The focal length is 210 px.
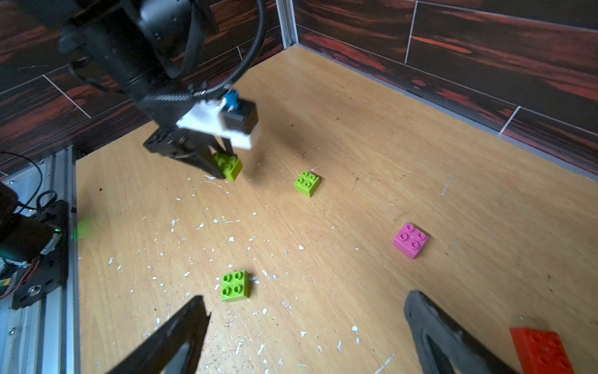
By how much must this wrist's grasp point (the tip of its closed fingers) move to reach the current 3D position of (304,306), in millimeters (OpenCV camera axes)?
(4, 96, 177)

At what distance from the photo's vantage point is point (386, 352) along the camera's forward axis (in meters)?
0.234

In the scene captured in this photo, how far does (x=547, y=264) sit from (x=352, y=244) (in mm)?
236

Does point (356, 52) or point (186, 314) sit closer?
point (186, 314)

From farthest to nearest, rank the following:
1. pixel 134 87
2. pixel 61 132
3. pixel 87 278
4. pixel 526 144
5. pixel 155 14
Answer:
pixel 61 132 → pixel 526 144 → pixel 87 278 → pixel 134 87 → pixel 155 14

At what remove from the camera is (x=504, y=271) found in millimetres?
261

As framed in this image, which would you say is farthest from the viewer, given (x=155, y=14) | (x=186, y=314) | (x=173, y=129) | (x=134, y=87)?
(x=173, y=129)

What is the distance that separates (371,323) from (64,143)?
0.837 m

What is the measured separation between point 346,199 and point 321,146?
126 millimetres

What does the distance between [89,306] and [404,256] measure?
47.1 centimetres

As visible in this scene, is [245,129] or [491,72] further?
[491,72]

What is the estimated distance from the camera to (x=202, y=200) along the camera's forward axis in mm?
398

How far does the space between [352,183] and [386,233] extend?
9.8cm

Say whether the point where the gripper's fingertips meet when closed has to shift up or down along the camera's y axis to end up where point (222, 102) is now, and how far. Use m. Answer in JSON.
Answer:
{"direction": "up", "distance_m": 0.139}

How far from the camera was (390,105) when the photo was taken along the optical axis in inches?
18.33

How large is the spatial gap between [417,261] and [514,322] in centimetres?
10.6

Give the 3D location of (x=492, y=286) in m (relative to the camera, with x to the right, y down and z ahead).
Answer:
(0.233, 0.115, 0.254)

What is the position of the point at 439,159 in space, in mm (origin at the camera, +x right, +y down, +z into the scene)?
(244, -42, 369)

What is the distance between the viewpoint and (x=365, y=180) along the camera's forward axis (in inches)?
14.42

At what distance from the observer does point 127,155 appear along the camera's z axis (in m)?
0.513

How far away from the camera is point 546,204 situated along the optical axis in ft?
0.983

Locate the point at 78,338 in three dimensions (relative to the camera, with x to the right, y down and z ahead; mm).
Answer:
(-313, 201, 294)

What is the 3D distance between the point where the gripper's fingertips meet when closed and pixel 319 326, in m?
0.199

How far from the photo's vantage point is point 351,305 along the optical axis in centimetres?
26.5

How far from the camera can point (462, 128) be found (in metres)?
0.400

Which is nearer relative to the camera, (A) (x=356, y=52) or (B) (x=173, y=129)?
(B) (x=173, y=129)

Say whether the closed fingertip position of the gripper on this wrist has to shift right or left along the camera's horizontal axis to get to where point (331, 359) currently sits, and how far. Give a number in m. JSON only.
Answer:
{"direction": "right", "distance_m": 0.034}
